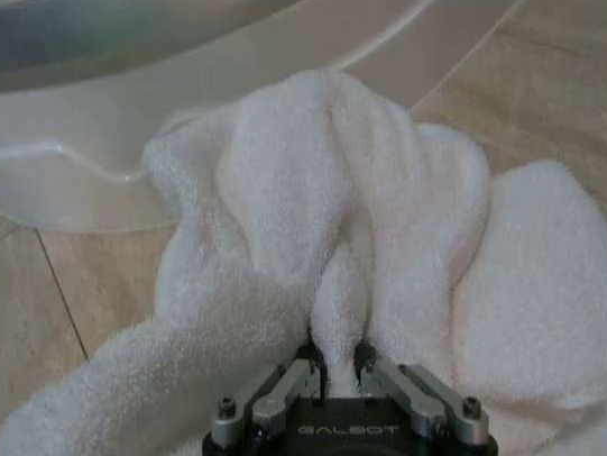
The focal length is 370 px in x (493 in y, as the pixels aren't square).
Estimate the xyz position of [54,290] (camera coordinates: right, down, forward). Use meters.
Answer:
(-0.313, 0.059, 0.463)

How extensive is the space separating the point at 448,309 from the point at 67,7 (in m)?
0.374

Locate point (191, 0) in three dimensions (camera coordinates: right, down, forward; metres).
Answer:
(-0.105, -0.160, 0.345)

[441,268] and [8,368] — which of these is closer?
[441,268]

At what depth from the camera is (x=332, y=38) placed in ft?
1.300

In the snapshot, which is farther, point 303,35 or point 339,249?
point 303,35

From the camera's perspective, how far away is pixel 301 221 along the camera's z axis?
21.0cm

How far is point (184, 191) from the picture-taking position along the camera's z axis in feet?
0.709

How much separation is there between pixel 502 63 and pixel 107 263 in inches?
22.02

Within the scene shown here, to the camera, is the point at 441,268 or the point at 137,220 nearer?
the point at 441,268

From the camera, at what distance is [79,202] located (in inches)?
17.62

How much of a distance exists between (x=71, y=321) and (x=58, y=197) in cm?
11.6

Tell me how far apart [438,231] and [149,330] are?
167mm

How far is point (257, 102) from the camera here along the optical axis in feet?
0.795

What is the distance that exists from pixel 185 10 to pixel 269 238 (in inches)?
9.07

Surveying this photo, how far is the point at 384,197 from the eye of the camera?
0.228m

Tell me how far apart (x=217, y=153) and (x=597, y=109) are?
1.456 feet

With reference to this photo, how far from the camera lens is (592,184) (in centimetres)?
36.2

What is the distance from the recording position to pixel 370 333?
20.6 centimetres

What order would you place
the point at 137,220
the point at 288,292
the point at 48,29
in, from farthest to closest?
the point at 137,220
the point at 48,29
the point at 288,292

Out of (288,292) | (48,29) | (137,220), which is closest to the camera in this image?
(288,292)

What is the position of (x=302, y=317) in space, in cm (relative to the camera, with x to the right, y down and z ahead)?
(0.0, 3.8, 20.3)

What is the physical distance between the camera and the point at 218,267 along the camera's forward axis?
7.75 inches
